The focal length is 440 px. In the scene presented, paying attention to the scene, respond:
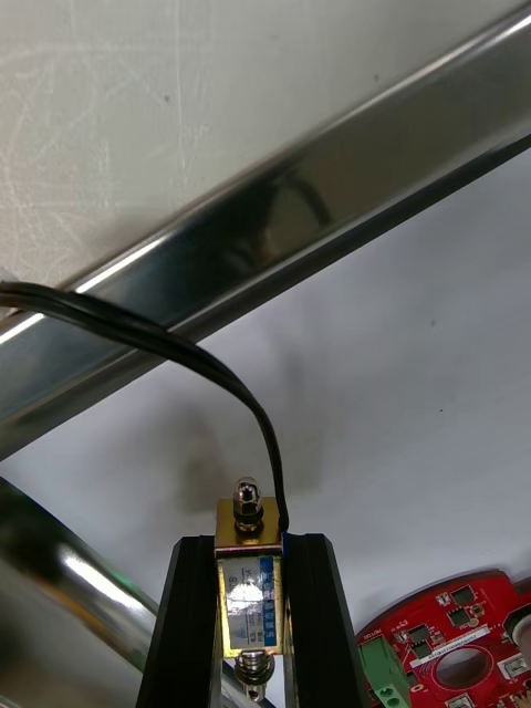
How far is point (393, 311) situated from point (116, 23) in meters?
0.074

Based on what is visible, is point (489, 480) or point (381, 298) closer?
point (381, 298)

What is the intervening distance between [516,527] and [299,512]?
2.68 inches

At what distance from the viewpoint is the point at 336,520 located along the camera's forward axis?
0.119 metres

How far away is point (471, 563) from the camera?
133 mm

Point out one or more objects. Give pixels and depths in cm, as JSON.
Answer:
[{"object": "board", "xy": [454, 654], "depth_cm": 14.3}, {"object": "black lead", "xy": [166, 337], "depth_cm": 6.1}]

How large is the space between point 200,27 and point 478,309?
0.079 metres

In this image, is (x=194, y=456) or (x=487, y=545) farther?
(x=487, y=545)

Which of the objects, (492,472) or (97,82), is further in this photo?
(492,472)

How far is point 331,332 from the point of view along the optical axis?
95 mm

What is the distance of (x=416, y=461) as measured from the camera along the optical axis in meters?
0.113

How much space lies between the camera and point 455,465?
115 millimetres

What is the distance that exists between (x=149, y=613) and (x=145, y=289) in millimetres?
107

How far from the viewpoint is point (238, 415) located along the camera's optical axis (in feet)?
0.331

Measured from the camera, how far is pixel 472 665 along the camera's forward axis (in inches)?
5.74

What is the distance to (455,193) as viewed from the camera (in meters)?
0.086

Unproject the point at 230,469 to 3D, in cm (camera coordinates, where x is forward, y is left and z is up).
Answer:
(10.7, 0.6, -3.1)

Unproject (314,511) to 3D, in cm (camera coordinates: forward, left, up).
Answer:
(11.6, -1.6, -4.5)
